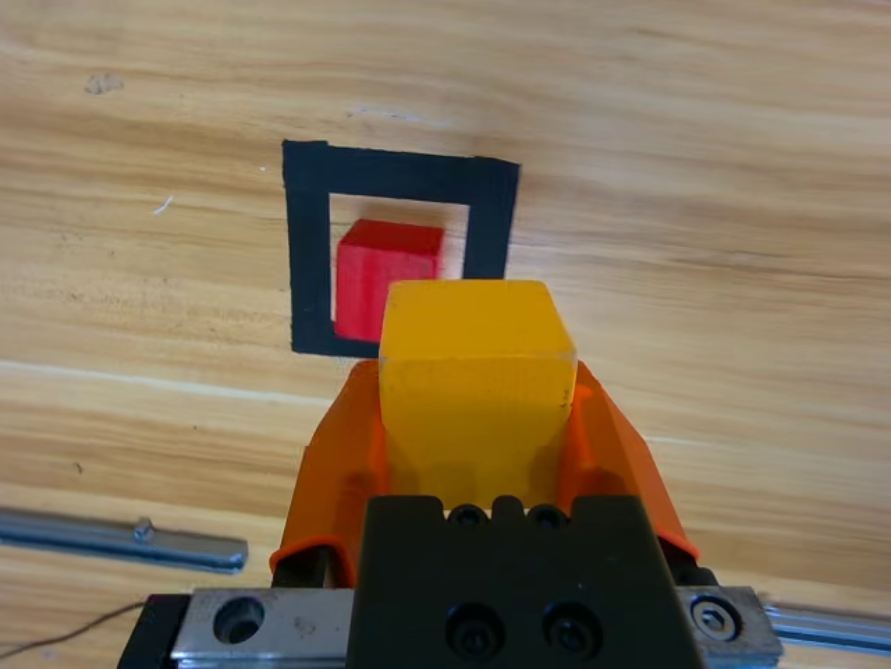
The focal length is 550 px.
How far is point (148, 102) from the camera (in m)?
0.230
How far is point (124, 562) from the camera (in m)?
0.365
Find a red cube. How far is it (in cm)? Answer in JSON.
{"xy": [379, 254], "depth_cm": 20.7}
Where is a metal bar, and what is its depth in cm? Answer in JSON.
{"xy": [137, 542], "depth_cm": 33.9}
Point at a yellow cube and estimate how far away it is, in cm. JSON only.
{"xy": [478, 354], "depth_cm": 11.1}
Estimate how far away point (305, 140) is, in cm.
23.2
